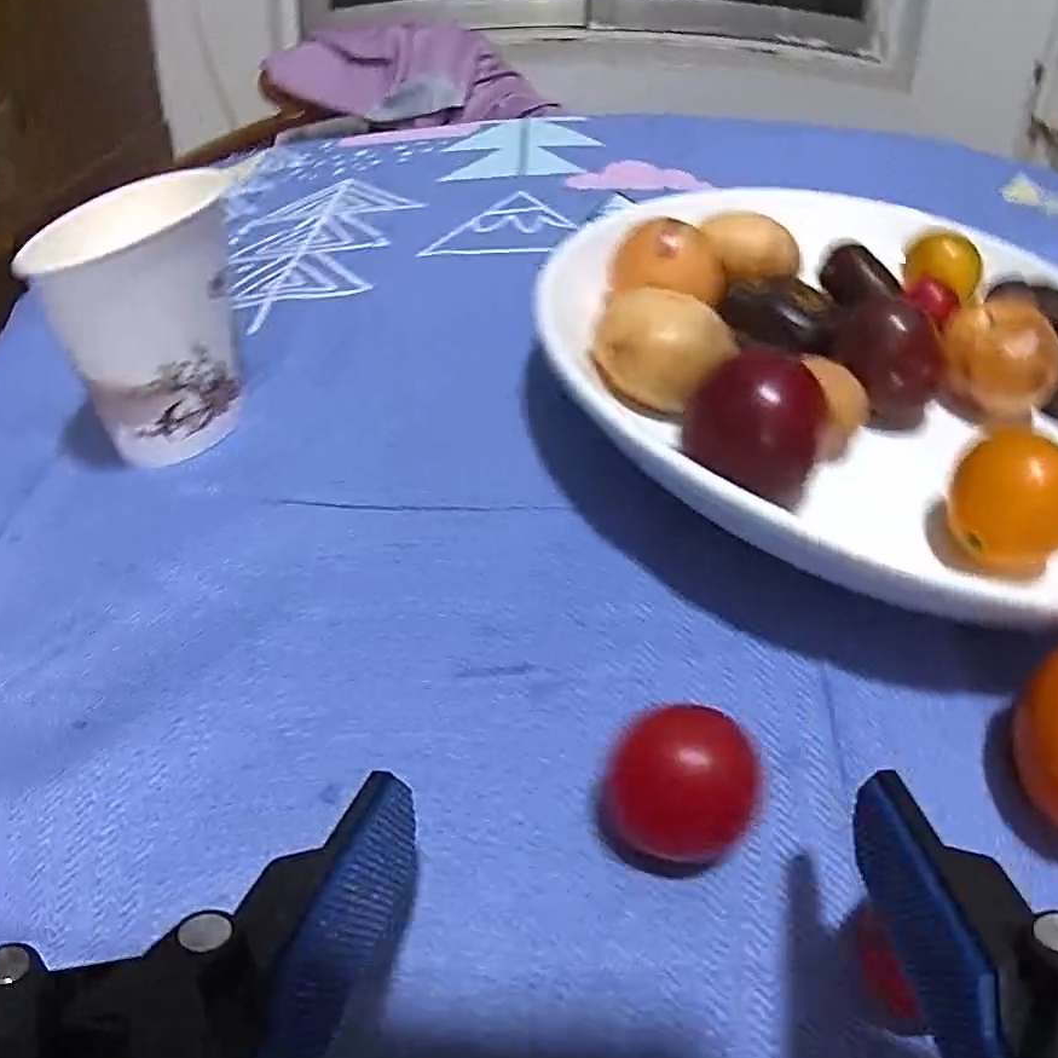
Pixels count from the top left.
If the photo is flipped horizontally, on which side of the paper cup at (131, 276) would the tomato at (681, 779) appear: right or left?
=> left
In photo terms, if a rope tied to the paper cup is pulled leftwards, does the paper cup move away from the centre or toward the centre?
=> away from the centre
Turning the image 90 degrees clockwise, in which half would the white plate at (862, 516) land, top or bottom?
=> bottom
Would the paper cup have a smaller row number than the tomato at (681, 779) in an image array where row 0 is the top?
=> yes
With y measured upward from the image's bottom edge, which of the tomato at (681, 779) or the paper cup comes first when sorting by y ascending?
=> the tomato
